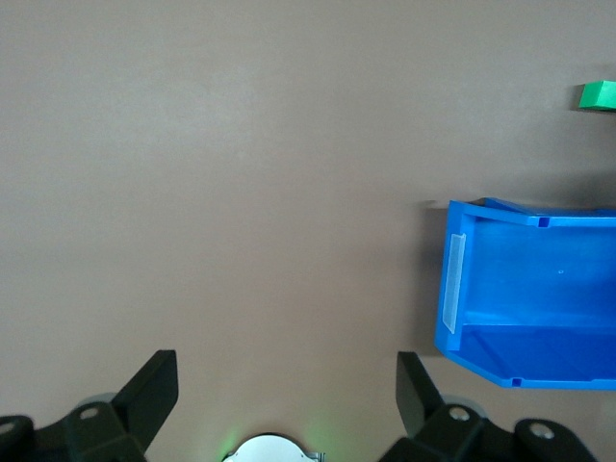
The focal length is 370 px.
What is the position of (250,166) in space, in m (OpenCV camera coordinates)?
(-0.095, -0.108, 0.592)

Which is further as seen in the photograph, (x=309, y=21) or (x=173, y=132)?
(x=173, y=132)

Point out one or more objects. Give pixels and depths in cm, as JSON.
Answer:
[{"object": "green cube", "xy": [599, 95], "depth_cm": 52.1}]

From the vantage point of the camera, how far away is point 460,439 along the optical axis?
94 millimetres

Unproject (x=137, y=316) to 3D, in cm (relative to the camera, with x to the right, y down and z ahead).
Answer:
(-30.8, 14.4, 65.9)

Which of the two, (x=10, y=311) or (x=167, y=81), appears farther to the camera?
(x=10, y=311)

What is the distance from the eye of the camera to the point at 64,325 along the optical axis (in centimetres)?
66.7

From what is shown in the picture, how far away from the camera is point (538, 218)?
0.45 m

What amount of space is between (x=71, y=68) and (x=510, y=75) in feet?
2.17

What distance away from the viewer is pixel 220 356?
26.40 inches

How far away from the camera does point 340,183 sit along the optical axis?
0.59 meters

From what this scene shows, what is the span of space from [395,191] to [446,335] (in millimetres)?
241

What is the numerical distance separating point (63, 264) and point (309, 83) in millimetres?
517

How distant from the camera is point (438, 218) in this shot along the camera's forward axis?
60.0 cm

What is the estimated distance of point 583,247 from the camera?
1.970 feet

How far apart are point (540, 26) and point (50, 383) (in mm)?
1017

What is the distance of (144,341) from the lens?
66.9cm

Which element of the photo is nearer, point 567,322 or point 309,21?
point 309,21
